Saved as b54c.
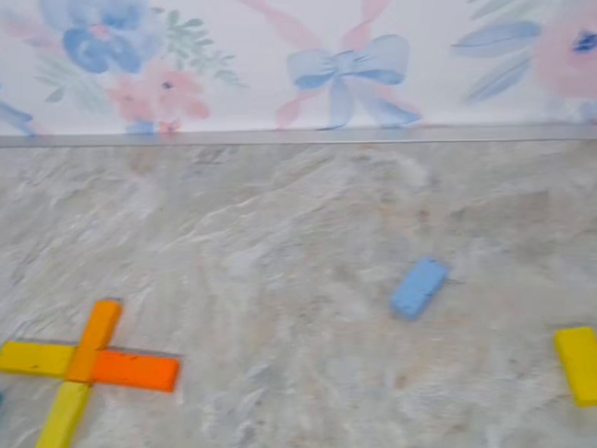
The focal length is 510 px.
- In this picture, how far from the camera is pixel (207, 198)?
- Roughly 25.2 inches
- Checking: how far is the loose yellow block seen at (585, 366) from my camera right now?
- Roughly 17.0 inches
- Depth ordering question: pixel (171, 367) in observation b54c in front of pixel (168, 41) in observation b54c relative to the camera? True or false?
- True
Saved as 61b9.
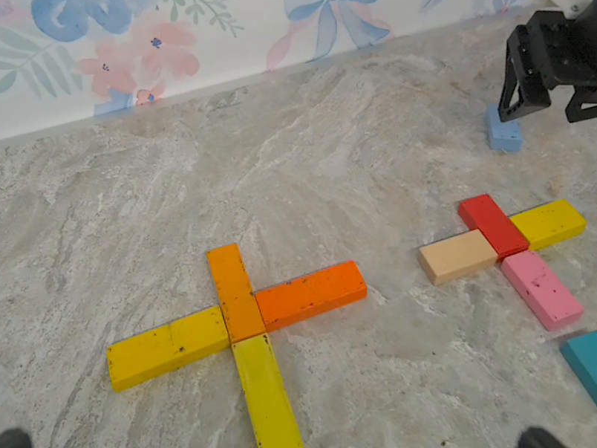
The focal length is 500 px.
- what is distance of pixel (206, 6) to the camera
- Roughly 22.7 inches
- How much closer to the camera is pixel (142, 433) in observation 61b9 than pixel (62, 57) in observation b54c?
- 12.5 inches
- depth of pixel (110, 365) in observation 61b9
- Roughly 14.8 inches
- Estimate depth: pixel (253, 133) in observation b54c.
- Roughly 27.6 inches
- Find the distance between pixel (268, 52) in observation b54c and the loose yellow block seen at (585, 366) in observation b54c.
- Roughly 17.9 inches
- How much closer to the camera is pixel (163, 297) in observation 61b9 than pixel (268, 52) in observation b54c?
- 7.5 inches
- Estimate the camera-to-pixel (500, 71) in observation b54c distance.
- Roughly 22.9 inches
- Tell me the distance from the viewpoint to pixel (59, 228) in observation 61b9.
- Roughly 18.8 inches
